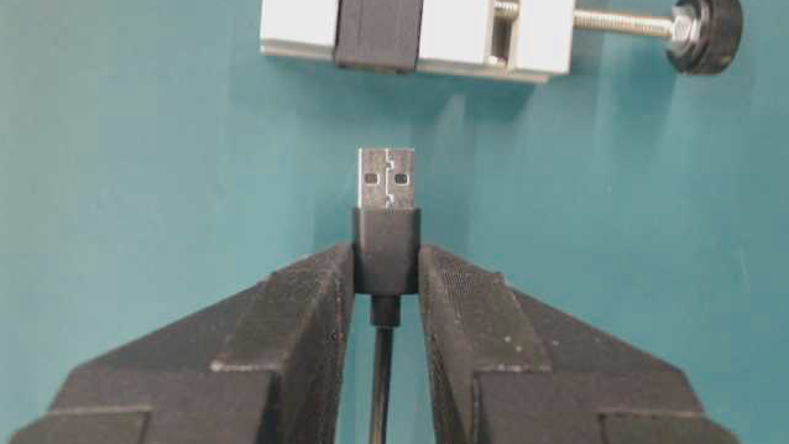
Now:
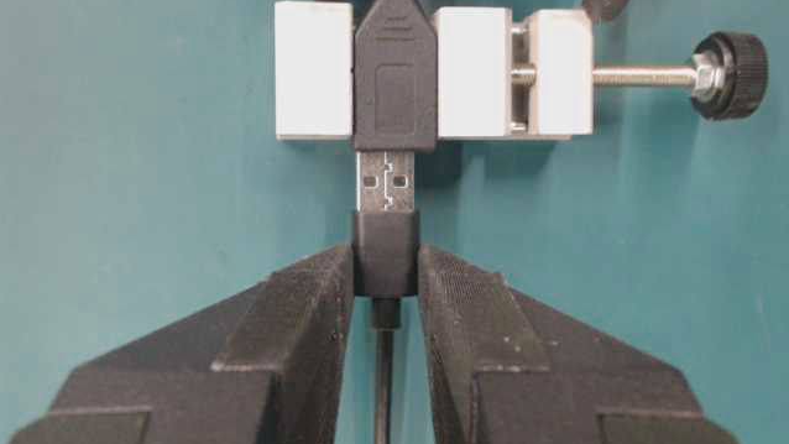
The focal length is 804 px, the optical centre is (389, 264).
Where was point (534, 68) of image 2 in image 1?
[517, 3]
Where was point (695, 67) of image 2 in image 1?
[673, 18]
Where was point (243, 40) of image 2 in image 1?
out of view
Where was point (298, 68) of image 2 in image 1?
out of view
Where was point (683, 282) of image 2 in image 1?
[652, 233]
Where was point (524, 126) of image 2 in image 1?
[504, 62]
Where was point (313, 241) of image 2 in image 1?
[293, 170]
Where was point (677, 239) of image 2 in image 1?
[649, 190]
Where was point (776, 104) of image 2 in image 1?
[752, 64]
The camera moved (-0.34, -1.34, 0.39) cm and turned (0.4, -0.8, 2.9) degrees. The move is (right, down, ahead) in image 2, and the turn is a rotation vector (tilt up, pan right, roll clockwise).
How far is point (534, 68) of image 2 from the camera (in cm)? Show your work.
In image 1: (517, 3)
Lens distortion: small
With the camera's turn undone = (517, 3) rotated by (-0.4, 0.8, -2.9) degrees = (515, 2)
Shift in y = 2 - 68 = -66 px
Pixels from centre = 2 - 264 = -262 px
Depth = (focal length * move down - pixels from centre * move ahead) / shift = (804 * (-1.34) - (-262) * 0.39) / (-66) = (-1077.36 - (-102.18)) / (-66) = -975.18 / (-66) = 14.8 cm
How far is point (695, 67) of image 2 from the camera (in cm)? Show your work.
In image 1: (673, 18)
Lens distortion: small
With the camera's turn undone = (673, 18) rotated by (-0.4, 0.8, -2.9) degrees = (672, 9)
Shift in y = 9 - 67 = -58 px
Pixels from centre = 9 - 264 = -255 px
Depth = (focal length * move down - pixels from centre * move ahead) / shift = (804 * (-1.34) - (-255) * 0.39) / (-58) = (-1077.36 - (-99.45)) / (-58) = -977.91 / (-58) = 16.9 cm
